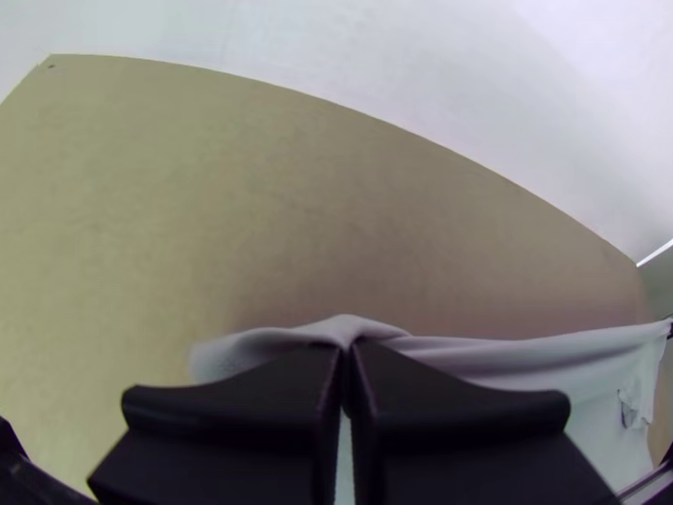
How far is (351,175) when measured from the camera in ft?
0.873

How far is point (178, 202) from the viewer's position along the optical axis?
0.630 feet

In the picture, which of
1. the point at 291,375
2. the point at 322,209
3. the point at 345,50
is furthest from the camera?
the point at 345,50

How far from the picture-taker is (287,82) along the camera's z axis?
304 millimetres

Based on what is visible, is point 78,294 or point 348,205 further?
point 348,205

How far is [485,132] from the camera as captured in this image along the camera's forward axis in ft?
1.166

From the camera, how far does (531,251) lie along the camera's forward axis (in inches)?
13.24

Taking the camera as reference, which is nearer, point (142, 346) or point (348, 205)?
point (142, 346)

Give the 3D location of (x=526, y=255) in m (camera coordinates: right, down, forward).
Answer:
(0.218, 0.003, 0.326)

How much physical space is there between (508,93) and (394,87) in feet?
0.455

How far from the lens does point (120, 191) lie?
0.582 feet

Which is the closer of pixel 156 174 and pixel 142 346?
pixel 142 346

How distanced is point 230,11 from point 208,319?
0.273m

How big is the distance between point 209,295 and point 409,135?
27.3 centimetres

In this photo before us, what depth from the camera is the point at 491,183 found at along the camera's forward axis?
365 millimetres

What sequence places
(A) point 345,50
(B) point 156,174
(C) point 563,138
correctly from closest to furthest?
(B) point 156,174
(A) point 345,50
(C) point 563,138

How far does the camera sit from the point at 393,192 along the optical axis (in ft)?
0.911

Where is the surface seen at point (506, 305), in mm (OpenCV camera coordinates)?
(159, 50, 271)

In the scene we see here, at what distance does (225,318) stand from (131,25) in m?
0.310

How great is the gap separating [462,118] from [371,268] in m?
0.241

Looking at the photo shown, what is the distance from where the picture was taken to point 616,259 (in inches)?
19.79

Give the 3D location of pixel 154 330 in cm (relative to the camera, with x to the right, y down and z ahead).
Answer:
(-9.9, 4.2, 15.2)

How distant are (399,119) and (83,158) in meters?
0.320
